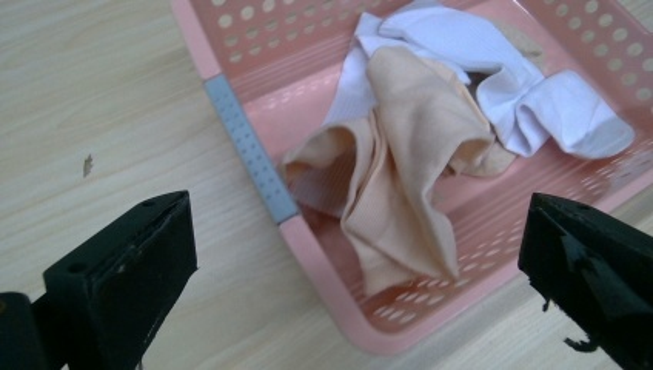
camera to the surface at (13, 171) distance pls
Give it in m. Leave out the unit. 0.224
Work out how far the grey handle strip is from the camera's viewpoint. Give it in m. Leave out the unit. 0.149
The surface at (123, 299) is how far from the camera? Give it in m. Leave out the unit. 0.063
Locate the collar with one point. not visible
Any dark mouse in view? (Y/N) N
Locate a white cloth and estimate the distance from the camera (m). (493, 77), 0.221 m
